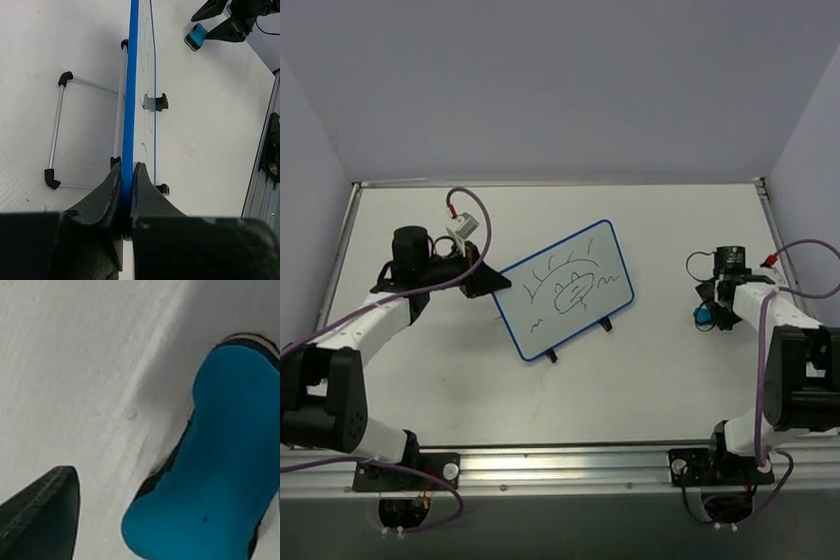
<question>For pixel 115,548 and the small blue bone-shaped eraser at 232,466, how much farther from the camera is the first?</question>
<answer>Approx. 4.8 cm</answer>
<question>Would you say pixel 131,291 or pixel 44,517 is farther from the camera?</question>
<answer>Pixel 131,291</answer>
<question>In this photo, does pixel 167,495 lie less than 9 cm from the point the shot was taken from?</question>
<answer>No</answer>
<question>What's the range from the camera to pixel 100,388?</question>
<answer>Approx. 17.9 cm</answer>
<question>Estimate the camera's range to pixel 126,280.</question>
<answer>Approx. 16.4 cm</answer>
